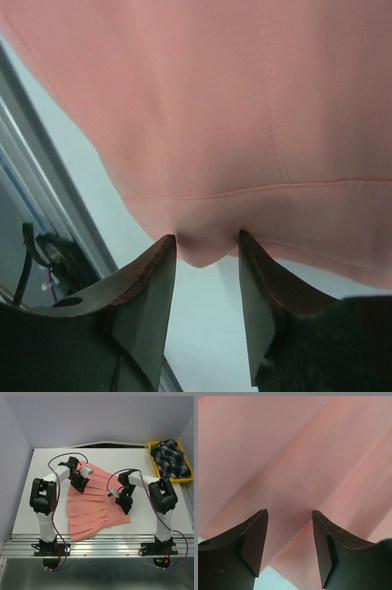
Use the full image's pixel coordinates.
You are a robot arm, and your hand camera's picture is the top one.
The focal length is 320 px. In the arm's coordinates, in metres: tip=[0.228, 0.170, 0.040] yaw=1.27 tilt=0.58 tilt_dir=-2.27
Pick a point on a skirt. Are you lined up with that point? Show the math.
Skirt: at (282, 98)
Spot straight below the gripper: (218, 226)
Offset right in the picture ~ 0.023 m
Offset up in the picture ~ 0.067 m
Picture right, in the arm's axes = (cos(yaw), sin(yaw)) = (cos(1.27), sin(1.27)) = (0.296, 0.955)
Picture up, in the arm's axes = (-sin(yaw), cos(yaw)) = (-0.955, 0.296)
Move = offset right * picture right + offset up * picture up = 0.023 * (0.296, 0.955) + 0.067 * (-0.955, 0.296) = (-0.057, 0.042) m
Goal = tip + move = (0.228, 0.170) + (-0.057, 0.042) = (0.171, 0.212) m
Length of the move = sqrt((-0.057)**2 + 0.042**2) = 0.071 m
Lined up (within 0.02 m)? 0.071 >= 0.02, so no
